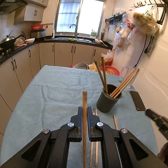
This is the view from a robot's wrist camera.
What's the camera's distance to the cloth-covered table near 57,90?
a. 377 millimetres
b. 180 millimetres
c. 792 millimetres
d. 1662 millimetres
a
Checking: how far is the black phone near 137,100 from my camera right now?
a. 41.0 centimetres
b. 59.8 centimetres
a
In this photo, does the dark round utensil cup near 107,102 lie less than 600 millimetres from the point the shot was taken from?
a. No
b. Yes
b
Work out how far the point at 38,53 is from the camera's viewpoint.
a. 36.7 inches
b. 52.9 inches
b
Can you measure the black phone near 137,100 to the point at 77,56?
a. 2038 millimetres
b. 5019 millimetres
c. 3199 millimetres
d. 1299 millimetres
d
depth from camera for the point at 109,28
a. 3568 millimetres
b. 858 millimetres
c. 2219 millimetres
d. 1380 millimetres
d
